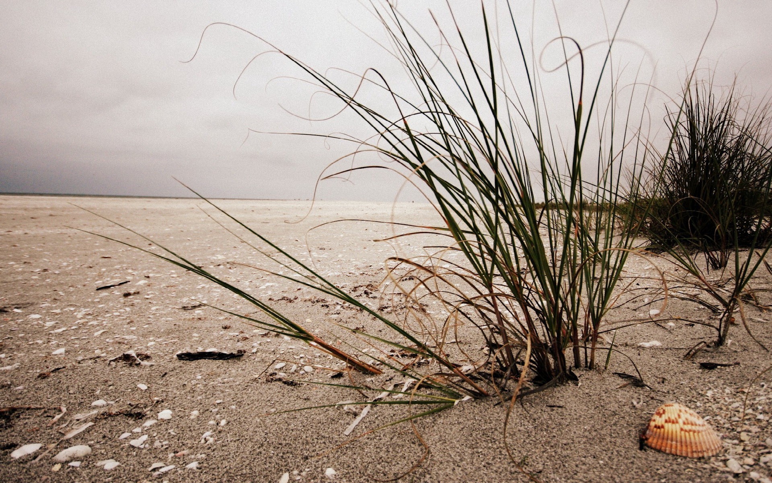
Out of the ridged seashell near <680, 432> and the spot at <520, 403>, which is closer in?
The ridged seashell near <680, 432>
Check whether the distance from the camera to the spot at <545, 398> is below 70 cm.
Yes
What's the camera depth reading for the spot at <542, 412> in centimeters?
48.7 cm
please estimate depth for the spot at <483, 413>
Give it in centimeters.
50.1 cm
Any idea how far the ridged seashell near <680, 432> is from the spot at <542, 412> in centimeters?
12.9 cm
